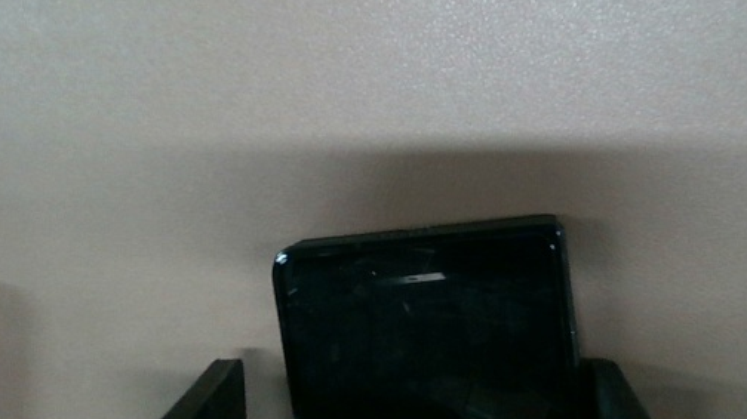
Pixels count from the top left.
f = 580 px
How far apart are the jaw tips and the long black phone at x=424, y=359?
37 mm
